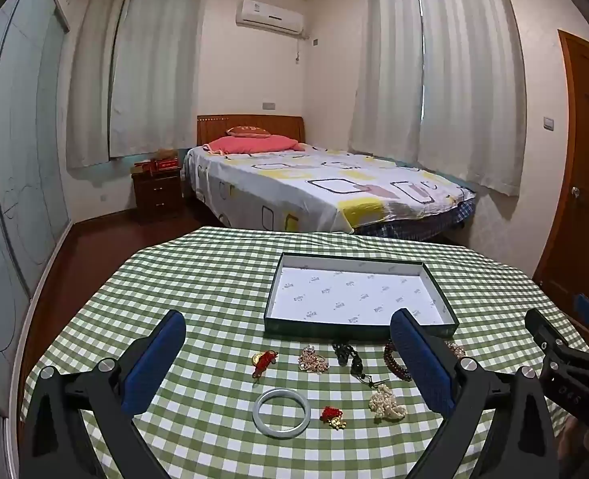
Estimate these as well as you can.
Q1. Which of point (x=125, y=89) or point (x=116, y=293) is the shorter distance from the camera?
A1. point (x=116, y=293)

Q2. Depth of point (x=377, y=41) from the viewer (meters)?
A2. 1.72 meters

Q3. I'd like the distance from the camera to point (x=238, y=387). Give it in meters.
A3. 0.28 meters

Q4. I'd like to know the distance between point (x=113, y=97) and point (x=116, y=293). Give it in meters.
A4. 2.20 meters

